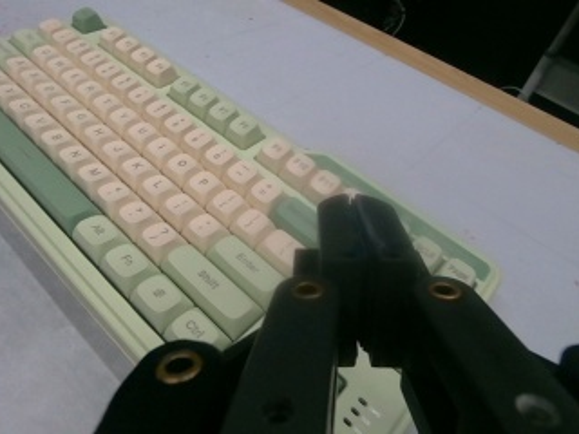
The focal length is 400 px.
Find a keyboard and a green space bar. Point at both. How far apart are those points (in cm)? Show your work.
Keyboard: pixel (158, 192), depth ≈ 20.3 cm
Green space bar: pixel (38, 176), depth ≈ 20.0 cm
Gap across the image ≈ 6.1 cm
Depth gap = 20.3 - 20.0 = 0.3 cm
Total distance = sqrt(gap across the image^2 + depth gap^2) = sqrt(6.1^2 + 0.3^2) = 6.1 cm
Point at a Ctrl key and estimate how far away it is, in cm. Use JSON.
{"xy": [194, 328], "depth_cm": 15.9}
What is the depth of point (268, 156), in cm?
22.8
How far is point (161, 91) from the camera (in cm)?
26.7
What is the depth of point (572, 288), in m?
0.25
